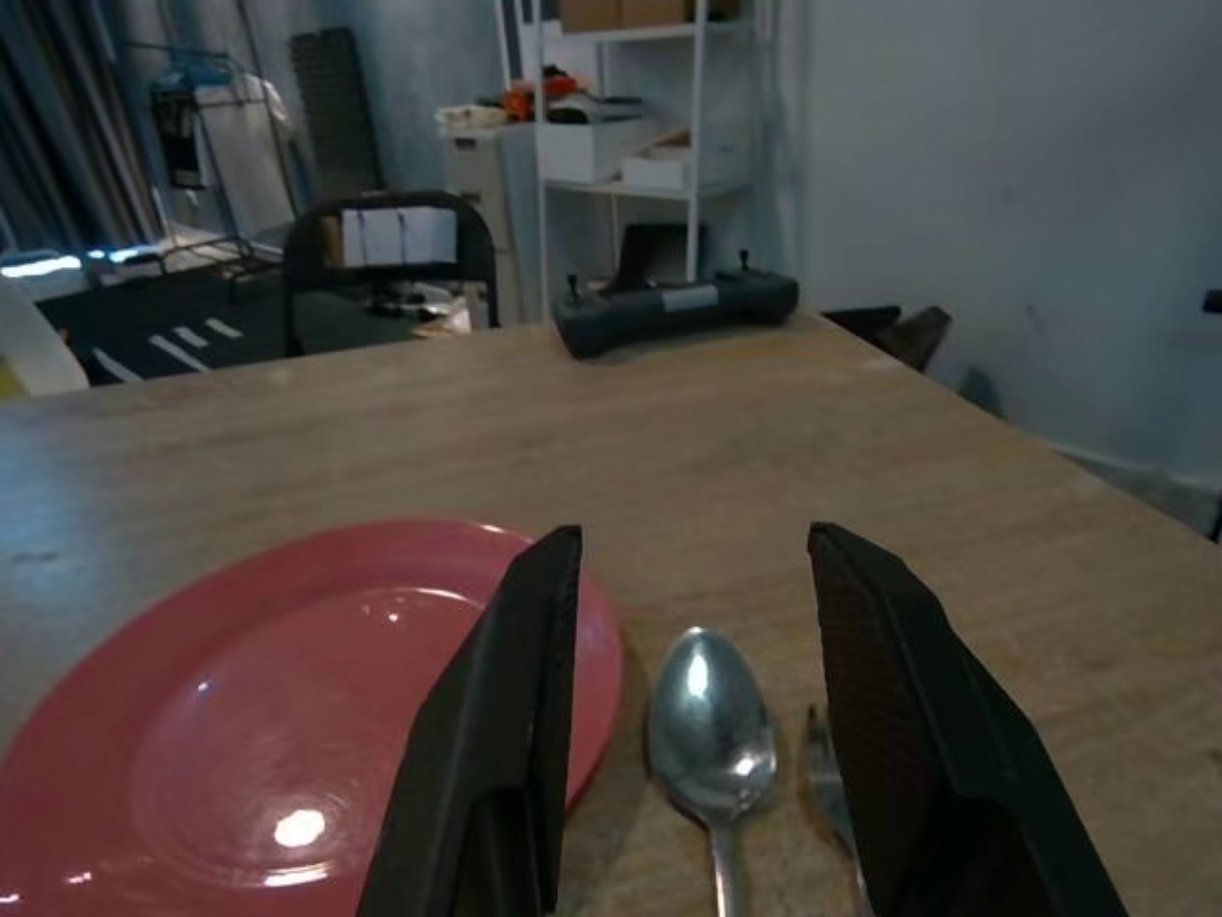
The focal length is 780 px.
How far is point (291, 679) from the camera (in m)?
0.30
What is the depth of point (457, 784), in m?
0.06
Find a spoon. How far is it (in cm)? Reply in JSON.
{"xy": [711, 734], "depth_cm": 23.9}
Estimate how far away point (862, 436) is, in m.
0.47
